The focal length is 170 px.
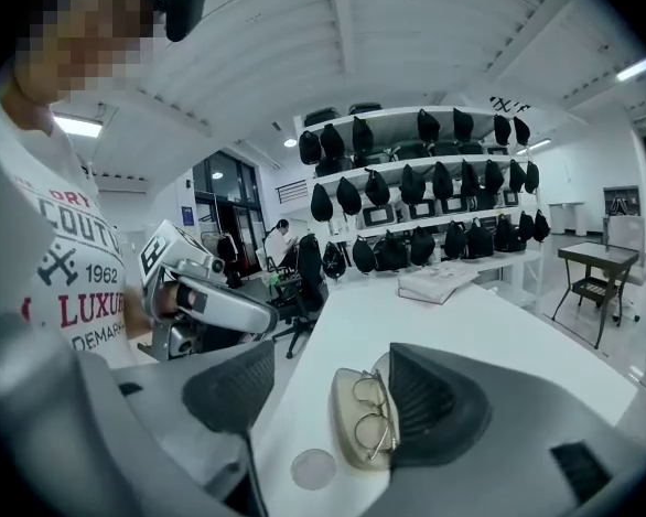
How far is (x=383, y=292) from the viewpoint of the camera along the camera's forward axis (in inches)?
25.57

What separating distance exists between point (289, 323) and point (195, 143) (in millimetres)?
2572

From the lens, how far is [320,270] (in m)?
1.648

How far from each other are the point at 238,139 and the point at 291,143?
4.332 metres

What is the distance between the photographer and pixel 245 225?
522.6 cm

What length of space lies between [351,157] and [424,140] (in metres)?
0.606

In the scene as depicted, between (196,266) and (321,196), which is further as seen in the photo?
(321,196)

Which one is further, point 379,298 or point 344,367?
point 379,298

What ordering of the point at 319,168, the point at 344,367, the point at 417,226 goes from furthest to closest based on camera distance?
the point at 319,168, the point at 417,226, the point at 344,367

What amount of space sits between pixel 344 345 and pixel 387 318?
0.163m

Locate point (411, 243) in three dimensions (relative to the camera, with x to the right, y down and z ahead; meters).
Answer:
(0.578, -0.101, 0.998)

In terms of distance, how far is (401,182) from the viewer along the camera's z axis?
95.0 cm

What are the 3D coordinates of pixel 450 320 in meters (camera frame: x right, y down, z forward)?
(0.331, 0.163, 0.352)

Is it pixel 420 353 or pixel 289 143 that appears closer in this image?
pixel 420 353

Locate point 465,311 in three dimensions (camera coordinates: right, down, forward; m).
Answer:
(0.394, 0.149, 0.360)

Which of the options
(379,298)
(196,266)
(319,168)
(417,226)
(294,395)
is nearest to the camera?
(196,266)

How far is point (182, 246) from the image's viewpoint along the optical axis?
0.538ft

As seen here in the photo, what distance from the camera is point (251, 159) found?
17.536 ft

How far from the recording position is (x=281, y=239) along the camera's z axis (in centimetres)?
242.4

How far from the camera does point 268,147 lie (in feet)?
16.942

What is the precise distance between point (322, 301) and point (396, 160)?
1.420 metres

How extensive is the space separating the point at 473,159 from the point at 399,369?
147.7 centimetres

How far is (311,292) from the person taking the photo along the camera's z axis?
158.8 cm
